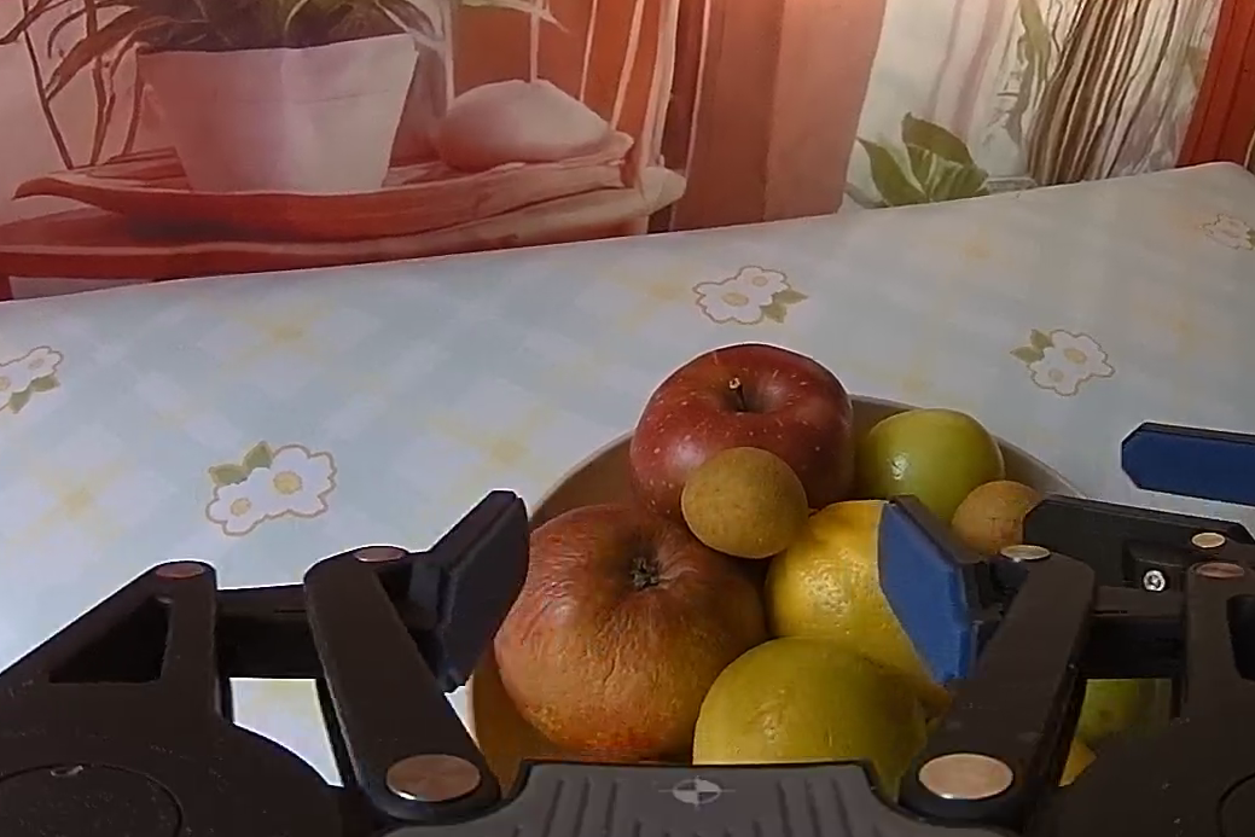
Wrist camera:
**Question:** Imagine a barrier running down the right edge of the frame. Which would be nearer to it sideways, the wrinkled apple seen at x=627, y=647 or the lemon?
**Answer:** the lemon

**Question:** Looking from the camera, should the label 'the wrinkled apple seen at x=627, y=647 is on the left of the lemon' be rejected?
**Answer:** no

**Question:** After spinning the image half a turn, is the green fruit seen at x=929, y=454 on the right-hand side?
**Answer:** no

